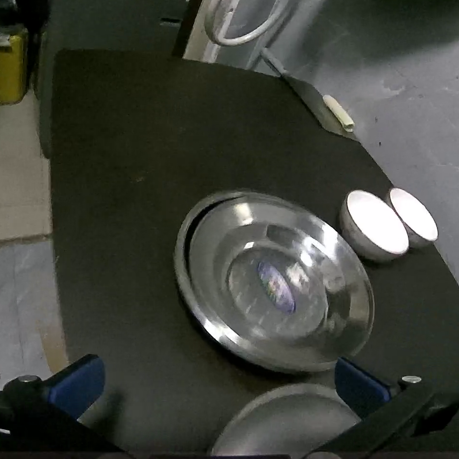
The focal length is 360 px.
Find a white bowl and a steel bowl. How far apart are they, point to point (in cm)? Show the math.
White bowl: at (373, 229), depth ≈ 34.8 cm
Steel bowl: at (267, 276), depth ≈ 29.1 cm
Difference in the image plane ≈ 13.1 cm
Depth difference = 34.8 - 29.1 = 5.7 cm
Distance = √(difference in the image plane² + depth difference²) = √(13.1² + 5.7²) = 14.3 cm
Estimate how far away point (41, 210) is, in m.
1.150
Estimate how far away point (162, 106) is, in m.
0.407
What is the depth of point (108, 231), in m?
0.275
